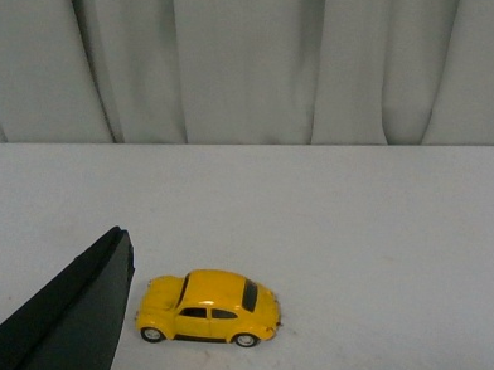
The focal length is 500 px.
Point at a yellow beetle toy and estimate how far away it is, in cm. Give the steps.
Pixel: (209, 307)
Edges: (140, 303), (279, 311)
Size in the image = sqrt((279 - 140)^2 + (311 - 303)^2) = 139 px
Real size ≈ 10.3 cm
Depth = focal length * real size / size in the image = 500 * 10.3 / 139 = 37.1 cm
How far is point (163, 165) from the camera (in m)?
0.56
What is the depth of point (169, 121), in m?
0.58
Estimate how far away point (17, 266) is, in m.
0.44
